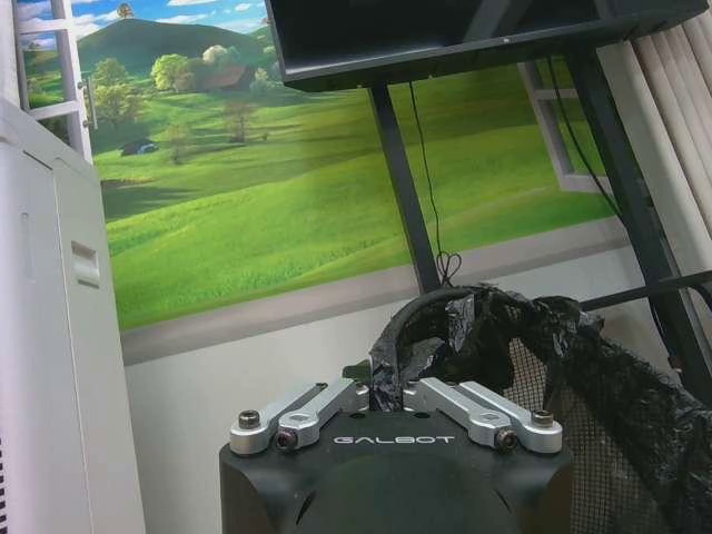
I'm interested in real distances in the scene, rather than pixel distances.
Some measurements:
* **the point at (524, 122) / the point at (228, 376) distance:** 1001 mm
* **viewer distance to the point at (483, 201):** 1125 mm
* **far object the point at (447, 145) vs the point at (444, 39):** the point at (447, 145)
